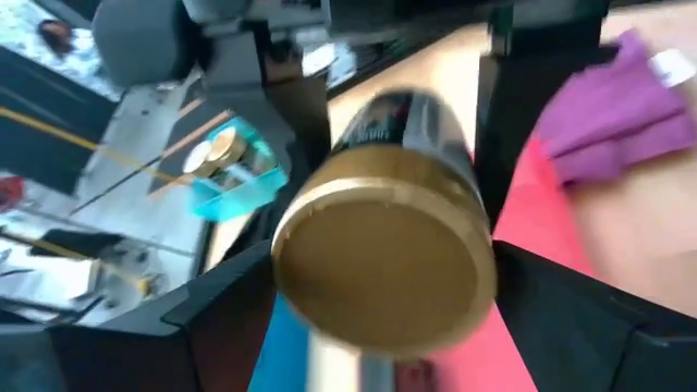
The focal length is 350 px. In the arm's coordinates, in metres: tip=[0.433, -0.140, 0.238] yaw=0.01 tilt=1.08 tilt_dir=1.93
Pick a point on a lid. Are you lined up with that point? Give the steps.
Lid: at (380, 256)
Spot straight below the gripper: (383, 260)
Gap right in the picture ≈ 0.010 m
Gap up in the picture ≈ -0.011 m
Picture right, in the arm's axes = (cos(yaw), sin(yaw)) = (cos(0.01), sin(0.01)) = (1.000, 0.010)
Picture up, in the arm's axes = (-sin(yaw), cos(yaw)) = (-0.010, 1.000)
Move = gap right · picture right + gap up · picture up = 0.010 · (1.000, 0.010) + (-0.011) · (-0.010, 1.000) = (0.010, -0.011) m
New position = tip + move = (0.433, -0.140) + (0.010, -0.011) = (0.443, -0.151) m
Distance to move = √(0.010² + (-0.011)²) = 0.015 m
Lined up (within 0.02 m)? 0.015 < 0.02, so yes
